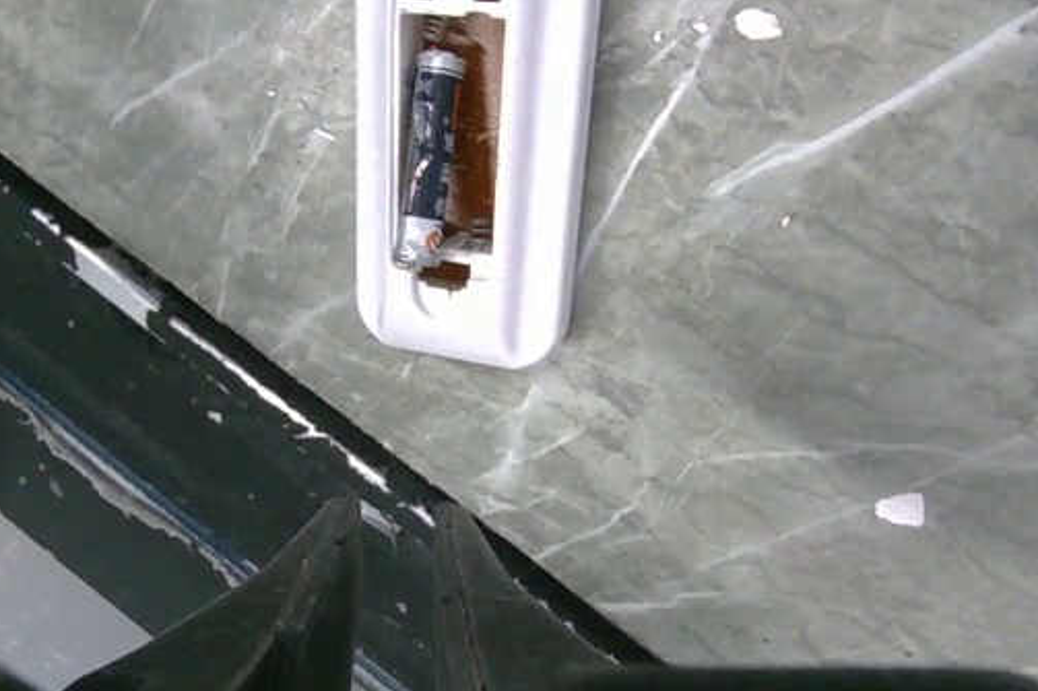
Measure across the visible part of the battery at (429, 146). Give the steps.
True size ≈ 4.3 cm
Edge pixels: (413, 268), (443, 49)
Size in pixels = √((443 − 413)² + (268 − 49)²) = 221 px
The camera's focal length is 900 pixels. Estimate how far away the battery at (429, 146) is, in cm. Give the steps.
Depth = focal length × true size ÷ size in pixels = 900 × 4.3 ÷ 221 = 17.5 cm
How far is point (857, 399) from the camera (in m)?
0.188
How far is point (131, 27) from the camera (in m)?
0.222
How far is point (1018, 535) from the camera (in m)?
0.186
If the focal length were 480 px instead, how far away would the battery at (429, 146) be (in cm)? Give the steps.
Depth = focal length × true size ÷ size in pixels = 480 × 4.3 ÷ 221 = 9.3 cm
